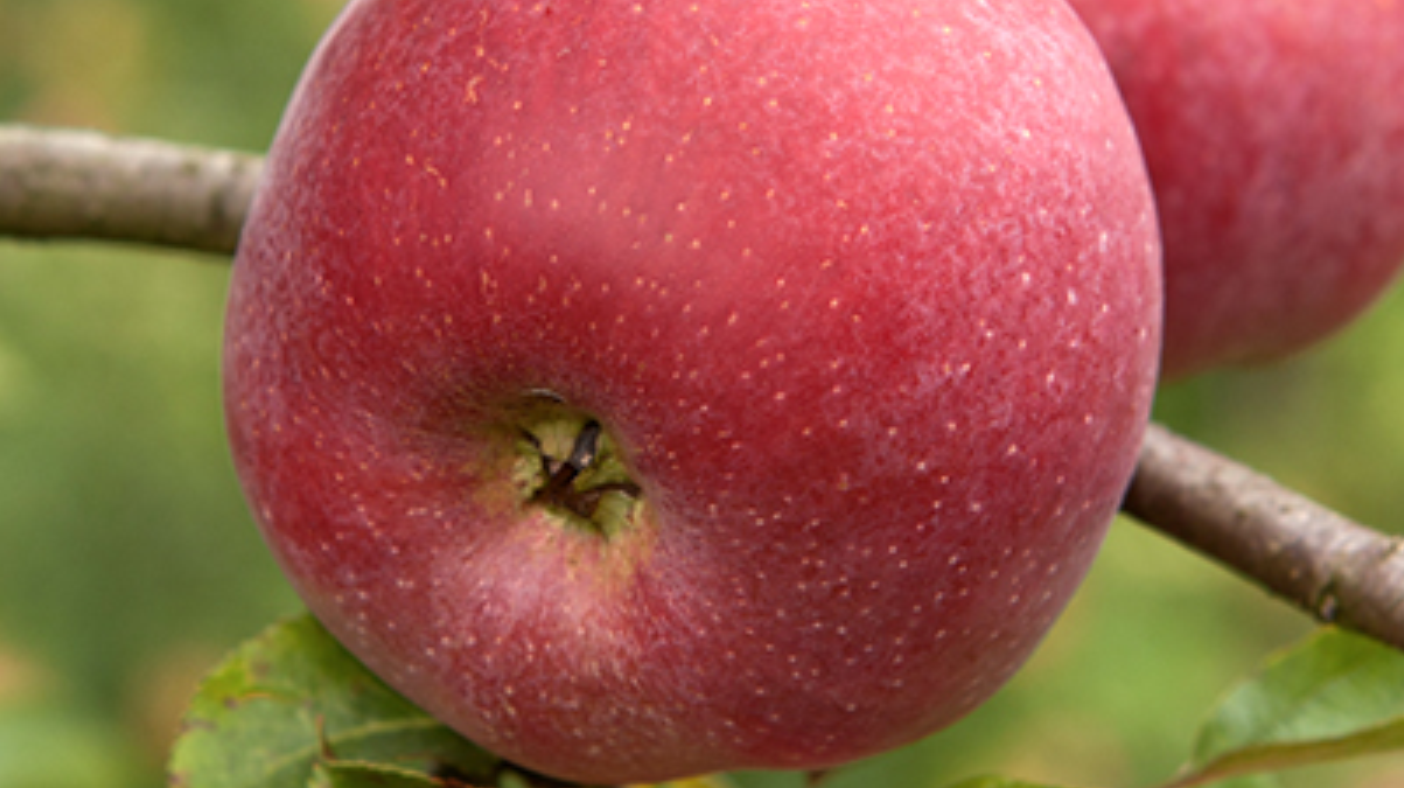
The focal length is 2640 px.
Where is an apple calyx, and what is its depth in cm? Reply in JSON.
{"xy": [575, 471], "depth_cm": 20.3}
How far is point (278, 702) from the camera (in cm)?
22.6
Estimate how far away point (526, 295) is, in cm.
19.3
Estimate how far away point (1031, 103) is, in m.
0.201
